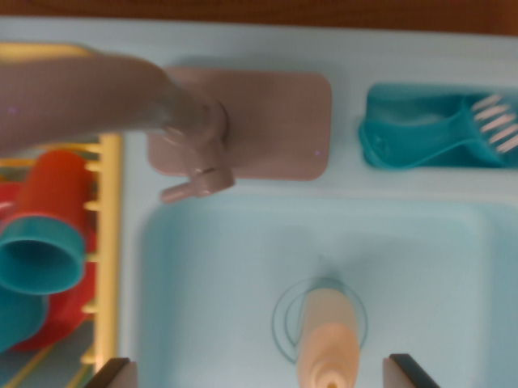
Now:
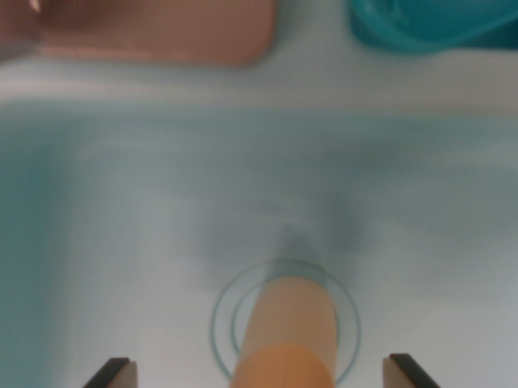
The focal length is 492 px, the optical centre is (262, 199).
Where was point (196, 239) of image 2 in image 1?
[262, 266]
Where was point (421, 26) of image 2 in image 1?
[397, 157]
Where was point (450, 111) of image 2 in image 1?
[414, 198]
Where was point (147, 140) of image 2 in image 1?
[233, 205]
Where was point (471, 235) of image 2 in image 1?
[433, 260]
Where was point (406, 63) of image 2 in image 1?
[391, 175]
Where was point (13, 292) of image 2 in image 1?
[160, 301]
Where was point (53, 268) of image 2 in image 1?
[174, 286]
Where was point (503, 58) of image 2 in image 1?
[440, 171]
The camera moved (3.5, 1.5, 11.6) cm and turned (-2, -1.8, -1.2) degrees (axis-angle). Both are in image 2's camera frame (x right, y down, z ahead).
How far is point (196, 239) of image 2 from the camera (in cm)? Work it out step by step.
In image 1: (262, 266)
Lens distortion: small
Corrected for the turn = (262, 266) rotated by (2, 1.8, 1.2) degrees = (276, 249)
Disparity in x = 276 - 196 = 80 px
Pixels from centre = 276 - 262 = 14 px
Depth = (focal length * move right - pixels from centre * move ahead) / disparity = (492 * 3.5 - 14 * 11.6) / 80 = (1722 - 162.4) / 80 = 1559.6 / 80 = 19.5 cm
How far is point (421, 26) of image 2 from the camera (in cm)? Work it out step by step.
In image 1: (397, 157)
Lens distortion: small
Corrected for the turn = (397, 157) rotated by (2, 1.8, 1.2) degrees = (415, 142)
Disparity in y = 142 - 26 = 116 px
Pixels from centre = 142 - 199 = -57 px
Depth = (focal length * move down - pixels from centre * move ahead) / disparity = (492 * 1.5 - (-57) * 11.6) / 116 = (738 - (-661.2)) / 116 = 1399.2 / 116 = 12.1 cm
